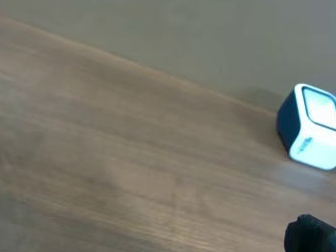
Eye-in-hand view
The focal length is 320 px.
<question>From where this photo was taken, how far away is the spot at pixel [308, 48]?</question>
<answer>595 mm</answer>
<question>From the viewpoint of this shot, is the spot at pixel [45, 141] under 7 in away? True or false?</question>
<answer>false</answer>
